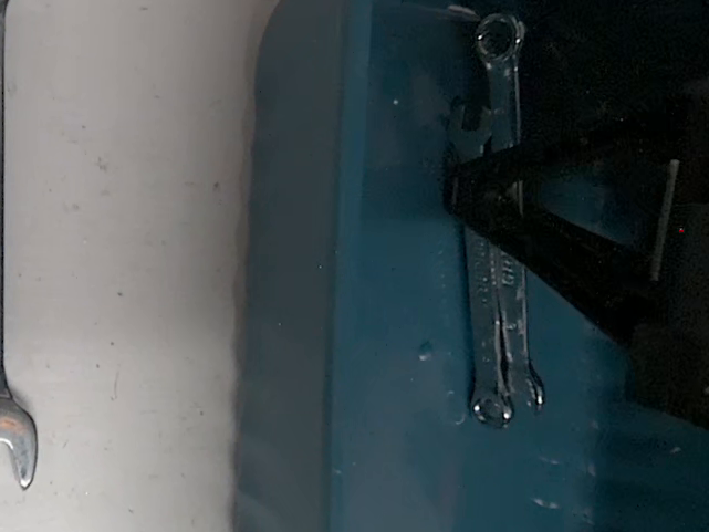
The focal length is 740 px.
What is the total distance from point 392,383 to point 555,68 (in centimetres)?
11.4

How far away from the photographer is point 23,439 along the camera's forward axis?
7.11 inches

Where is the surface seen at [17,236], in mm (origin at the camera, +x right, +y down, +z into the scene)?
(-89, -8, 186)

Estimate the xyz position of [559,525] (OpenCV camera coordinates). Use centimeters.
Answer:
(6.5, 8.5, 29.2)

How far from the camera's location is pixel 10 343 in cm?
18.3

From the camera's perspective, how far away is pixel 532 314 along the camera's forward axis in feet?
0.943

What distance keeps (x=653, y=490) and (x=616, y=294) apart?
104 millimetres

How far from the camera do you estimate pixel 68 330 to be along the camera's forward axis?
19.3cm

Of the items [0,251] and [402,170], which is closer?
[0,251]

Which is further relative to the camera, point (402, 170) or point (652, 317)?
point (402, 170)

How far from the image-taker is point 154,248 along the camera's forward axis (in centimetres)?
21.0

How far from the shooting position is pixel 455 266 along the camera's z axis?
27.2cm

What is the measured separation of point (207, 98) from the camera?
222mm

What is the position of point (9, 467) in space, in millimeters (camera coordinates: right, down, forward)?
(-90, 51, 181)

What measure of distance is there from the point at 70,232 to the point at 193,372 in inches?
2.09

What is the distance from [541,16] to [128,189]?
6.00 inches

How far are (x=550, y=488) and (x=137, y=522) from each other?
0.150m

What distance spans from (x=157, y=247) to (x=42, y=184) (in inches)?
1.48

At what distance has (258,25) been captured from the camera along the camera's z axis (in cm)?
23.4

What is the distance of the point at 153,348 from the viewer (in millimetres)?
208
